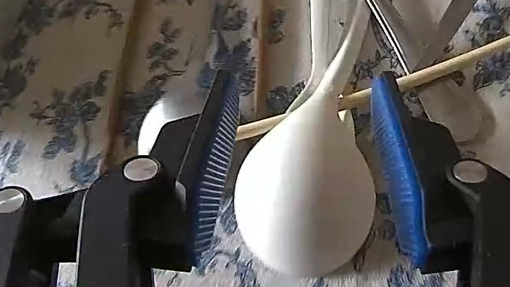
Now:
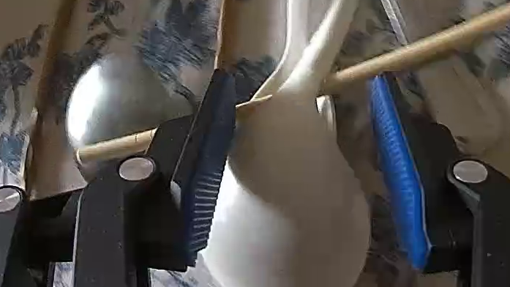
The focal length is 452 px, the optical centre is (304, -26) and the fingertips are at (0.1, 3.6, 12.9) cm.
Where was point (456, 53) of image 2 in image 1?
[449, 75]
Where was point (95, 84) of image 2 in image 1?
[159, 114]
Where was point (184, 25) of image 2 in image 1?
[232, 64]
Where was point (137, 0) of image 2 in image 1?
[189, 47]
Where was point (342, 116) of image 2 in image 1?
[360, 125]
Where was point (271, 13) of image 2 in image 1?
[299, 51]
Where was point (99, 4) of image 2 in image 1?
[156, 51]
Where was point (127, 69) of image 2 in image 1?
[187, 101]
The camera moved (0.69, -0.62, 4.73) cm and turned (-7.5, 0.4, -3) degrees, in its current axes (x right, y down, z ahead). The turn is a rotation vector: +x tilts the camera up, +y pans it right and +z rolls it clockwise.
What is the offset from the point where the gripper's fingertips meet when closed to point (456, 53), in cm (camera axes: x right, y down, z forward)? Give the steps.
Same point in image 1: (449, 75)
Lens distortion: too large to triangulate
Estimated depth: about 13.8 cm
Right of the camera: about 4.9 cm
Down from the camera: about 2.5 cm
From the fingertips = (right, down, depth) - fingertips = (4.9, 2.5, 13.8) - (0.1, 3.6, 12.9) = (4.8, -1.1, 0.9) cm
Between the fingers? maybe
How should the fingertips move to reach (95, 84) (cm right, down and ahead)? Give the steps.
Same point in image 1: (159, 114)
Lens distortion: too large to triangulate
Estimated depth: about 13.7 cm
Right of the camera: about -7.0 cm
Down from the camera: about 3.7 cm
From the fingertips = (right, down, depth) - fingertips = (-7.0, 3.7, 13.7) - (0.1, 3.6, 12.9) = (-7.1, 0.1, 0.8) cm
Between the fingers? no
